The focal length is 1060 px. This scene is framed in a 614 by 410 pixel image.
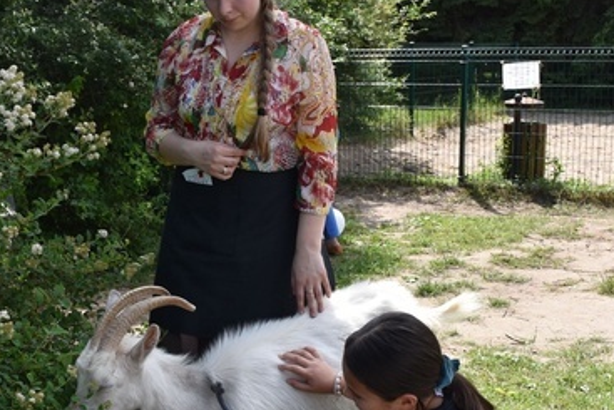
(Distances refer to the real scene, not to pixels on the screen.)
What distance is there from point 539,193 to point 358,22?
14.6ft

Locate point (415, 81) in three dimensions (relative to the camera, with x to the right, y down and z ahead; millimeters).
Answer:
(1518, -1736, 15341)

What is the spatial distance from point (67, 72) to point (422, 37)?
1977 cm

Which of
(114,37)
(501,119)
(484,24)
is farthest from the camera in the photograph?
(484,24)

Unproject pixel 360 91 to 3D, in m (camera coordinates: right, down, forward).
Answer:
(0.70, -1.50, 14.34)

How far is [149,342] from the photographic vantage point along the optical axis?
348cm

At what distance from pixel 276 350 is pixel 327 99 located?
0.93 meters

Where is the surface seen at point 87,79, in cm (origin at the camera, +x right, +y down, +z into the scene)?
(-178, -102, 858)

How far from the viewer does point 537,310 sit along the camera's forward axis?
7.81 m

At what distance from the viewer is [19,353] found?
3.11 m

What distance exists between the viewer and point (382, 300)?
14.1 feet

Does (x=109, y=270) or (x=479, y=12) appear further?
(x=479, y=12)

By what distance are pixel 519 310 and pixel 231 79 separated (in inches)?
186

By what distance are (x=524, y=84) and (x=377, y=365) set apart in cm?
1034

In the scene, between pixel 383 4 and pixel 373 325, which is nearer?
pixel 373 325

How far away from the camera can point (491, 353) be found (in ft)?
22.0

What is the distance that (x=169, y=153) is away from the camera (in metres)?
3.67

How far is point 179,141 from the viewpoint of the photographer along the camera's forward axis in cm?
364

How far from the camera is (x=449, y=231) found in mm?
10546

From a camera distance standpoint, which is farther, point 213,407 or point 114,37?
point 114,37

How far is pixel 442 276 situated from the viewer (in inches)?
346

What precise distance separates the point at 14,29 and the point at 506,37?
2031 centimetres

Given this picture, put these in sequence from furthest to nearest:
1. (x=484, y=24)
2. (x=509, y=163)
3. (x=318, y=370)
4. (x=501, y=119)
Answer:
(x=484, y=24) > (x=501, y=119) > (x=509, y=163) > (x=318, y=370)
